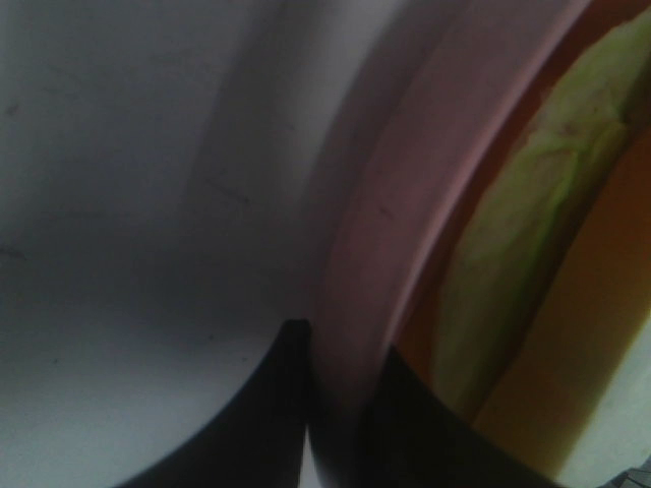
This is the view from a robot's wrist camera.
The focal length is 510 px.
Guess how far the sandwich at (539, 255) is from the lens. Use a full sentence.
Answer:
The camera is separated from the sandwich at (539, 255) by 4.3 inches.
For this image, determine the depth of the pink plate at (407, 203). Use a full sentence.
Answer:
Looking through the camera, the pink plate at (407, 203) is about 2.9 inches away.
What is the distance between the camera and the point at (1, 323)? Use a full sentence.
Answer:
Measured from the camera, the point at (1, 323) is 3.8 inches away.
Tell me the distance from the viewpoint to the point at (638, 90). Use a full sentence.
Answer:
Looking through the camera, the point at (638, 90) is about 3.9 inches away.
Say whether the point at (400, 404) is located less than 2 inches from the camera that shot this.
Answer:
No.
Which is more close to camera, the point at (309, 63) or the point at (290, 435)? Use a full sentence.
Answer:
When the point at (309, 63) and the point at (290, 435) are compared by distance to the camera, the closer is the point at (290, 435).
Range to the point at (355, 384)? Use a full sentence.
Answer:
From where the picture was taken, the point at (355, 384) is about 3.4 inches away.
how far the sandwich at (539, 255) from the pink plate at (407, 203)
Use a full sentence.
Answer:
distance from the sandwich at (539, 255) to the pink plate at (407, 203) is roughly 1.9 inches
